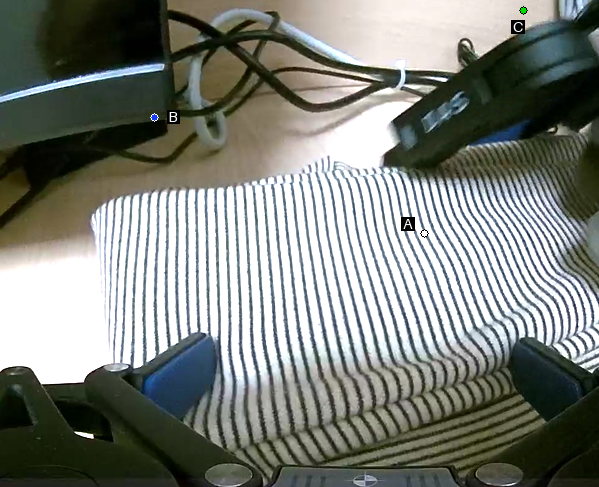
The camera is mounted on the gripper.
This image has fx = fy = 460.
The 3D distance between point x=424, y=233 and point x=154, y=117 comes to 104 millimeters.
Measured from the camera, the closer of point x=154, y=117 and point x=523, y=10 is point x=154, y=117.
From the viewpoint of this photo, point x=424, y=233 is 166 millimeters away.
